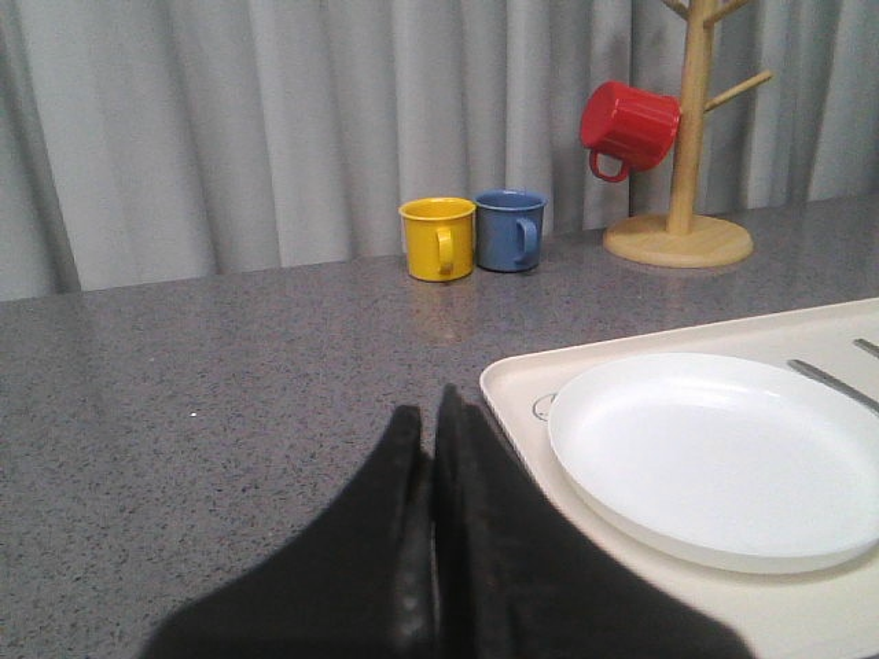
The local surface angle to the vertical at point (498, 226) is 2°.
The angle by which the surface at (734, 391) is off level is 28°.
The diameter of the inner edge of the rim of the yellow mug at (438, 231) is 7 centimetres.
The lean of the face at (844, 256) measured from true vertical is 90°.
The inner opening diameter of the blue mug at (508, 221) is 7 centimetres.
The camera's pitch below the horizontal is 25°.
